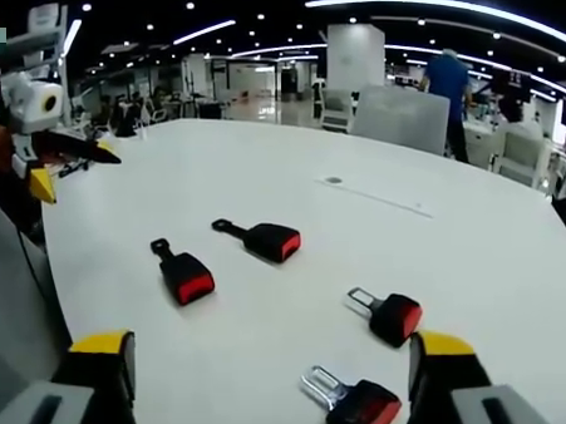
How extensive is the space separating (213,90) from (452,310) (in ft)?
22.568

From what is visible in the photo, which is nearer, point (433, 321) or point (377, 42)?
point (433, 321)

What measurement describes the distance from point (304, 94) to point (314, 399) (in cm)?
646.2

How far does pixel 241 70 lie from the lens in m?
5.911

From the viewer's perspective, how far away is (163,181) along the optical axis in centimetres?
63.2

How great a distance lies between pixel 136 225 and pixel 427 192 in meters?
0.646

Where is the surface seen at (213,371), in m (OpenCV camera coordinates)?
(-0.060, 0.145, 0.202)

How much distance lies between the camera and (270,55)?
5.958 m

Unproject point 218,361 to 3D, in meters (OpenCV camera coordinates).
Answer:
(-0.058, 0.140, 0.213)

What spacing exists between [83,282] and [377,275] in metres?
0.407

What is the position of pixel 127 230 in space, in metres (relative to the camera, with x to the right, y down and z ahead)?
(-0.278, 0.032, 0.415)

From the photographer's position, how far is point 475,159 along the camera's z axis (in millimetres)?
2222

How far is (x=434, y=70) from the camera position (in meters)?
2.077

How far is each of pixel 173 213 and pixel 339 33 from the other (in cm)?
595.2

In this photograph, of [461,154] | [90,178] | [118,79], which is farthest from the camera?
[118,79]

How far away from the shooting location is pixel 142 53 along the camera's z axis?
522.3 cm

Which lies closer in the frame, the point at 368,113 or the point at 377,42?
the point at 368,113

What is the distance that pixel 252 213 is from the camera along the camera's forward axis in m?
0.474

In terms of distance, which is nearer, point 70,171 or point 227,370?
point 227,370

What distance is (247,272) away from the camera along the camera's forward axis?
332 millimetres

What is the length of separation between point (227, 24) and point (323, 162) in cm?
618.2

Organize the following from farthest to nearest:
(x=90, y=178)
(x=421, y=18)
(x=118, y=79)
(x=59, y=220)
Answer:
(x=118, y=79), (x=421, y=18), (x=90, y=178), (x=59, y=220)

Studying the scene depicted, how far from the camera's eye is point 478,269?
1.059 feet
